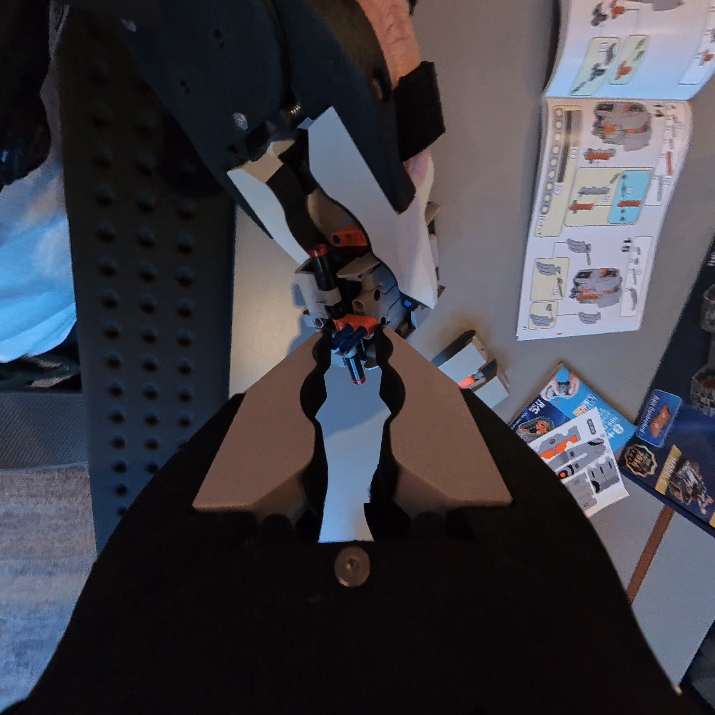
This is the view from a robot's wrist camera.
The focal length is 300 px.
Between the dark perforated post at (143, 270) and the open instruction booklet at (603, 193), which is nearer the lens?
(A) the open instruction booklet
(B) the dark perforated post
(B) the dark perforated post

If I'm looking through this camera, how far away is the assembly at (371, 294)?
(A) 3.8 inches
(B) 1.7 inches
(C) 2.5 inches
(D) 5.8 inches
(D) 5.8 inches

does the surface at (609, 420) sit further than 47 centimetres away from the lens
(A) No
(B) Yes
(A) No

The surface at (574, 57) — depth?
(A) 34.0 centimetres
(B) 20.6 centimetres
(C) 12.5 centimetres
(B) 20.6 centimetres

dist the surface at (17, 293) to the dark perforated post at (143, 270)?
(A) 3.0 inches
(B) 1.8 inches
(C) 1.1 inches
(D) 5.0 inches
(D) 5.0 inches

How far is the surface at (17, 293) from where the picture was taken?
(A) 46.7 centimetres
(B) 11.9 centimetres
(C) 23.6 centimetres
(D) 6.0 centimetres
(C) 23.6 centimetres

